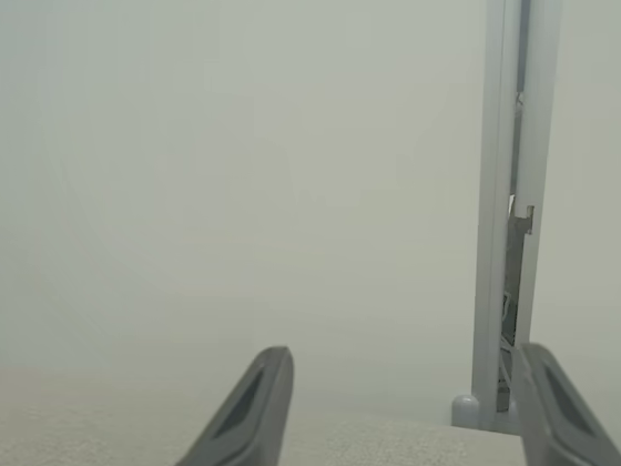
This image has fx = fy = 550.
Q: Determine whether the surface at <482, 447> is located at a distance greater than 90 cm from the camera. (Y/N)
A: N
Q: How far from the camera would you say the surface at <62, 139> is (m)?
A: 0.895 m
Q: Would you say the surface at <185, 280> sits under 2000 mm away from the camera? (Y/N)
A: Y
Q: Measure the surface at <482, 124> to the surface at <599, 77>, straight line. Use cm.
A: 13.0 cm
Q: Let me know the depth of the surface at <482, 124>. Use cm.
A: 62.7 cm
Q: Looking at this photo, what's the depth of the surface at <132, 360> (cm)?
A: 95.6 cm
